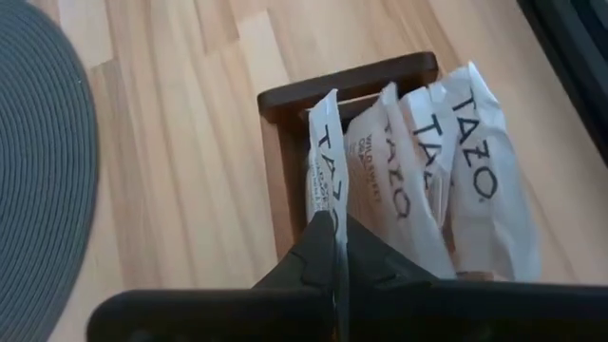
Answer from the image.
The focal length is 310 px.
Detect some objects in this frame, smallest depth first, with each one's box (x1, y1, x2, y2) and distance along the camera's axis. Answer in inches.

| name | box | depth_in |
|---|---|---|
| brown wooden box | [257, 52, 438, 258] | 5.4 |
| black plastic object | [519, 0, 608, 163] | 5.7 |
| gray round placemat | [0, 0, 97, 342] | 9.0 |

